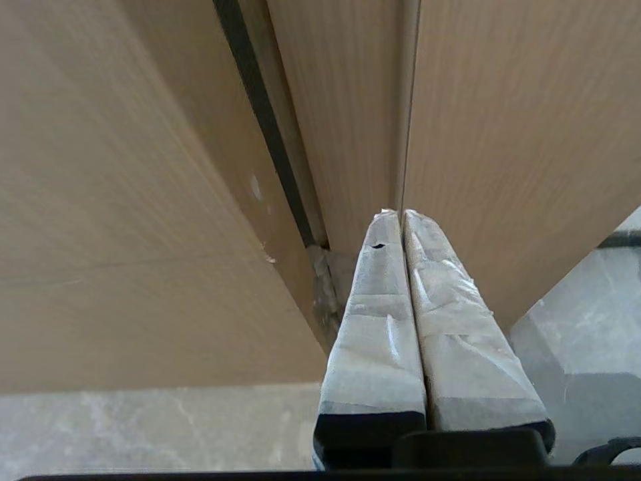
Between pixel column 178, row 387 and pixel column 530, row 73, the nearer to the camera turns out to be pixel column 530, row 73.
The camera's distance to pixel column 631, row 115 comes out to 211 mm.
The depth of pixel column 47, row 200 is 192 mm.
Pixel column 75, row 451 appears at a camera distance of 661 mm.
From the lens, pixel column 223, row 435 is about 648 mm away.
In this image, the depth of pixel column 224, row 55 is roughly 179 mm.
